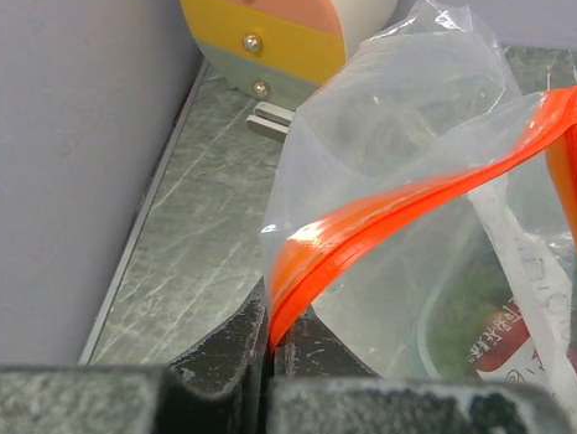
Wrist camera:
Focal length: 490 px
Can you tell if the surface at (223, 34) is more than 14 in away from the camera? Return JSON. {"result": true}
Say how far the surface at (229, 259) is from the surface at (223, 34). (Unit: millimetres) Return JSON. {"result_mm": 277}
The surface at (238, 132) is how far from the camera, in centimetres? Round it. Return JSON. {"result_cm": 69}
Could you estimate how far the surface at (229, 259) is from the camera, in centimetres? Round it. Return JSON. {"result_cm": 60}
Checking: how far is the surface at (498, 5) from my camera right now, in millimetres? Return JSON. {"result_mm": 673}
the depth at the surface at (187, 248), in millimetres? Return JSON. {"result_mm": 609}
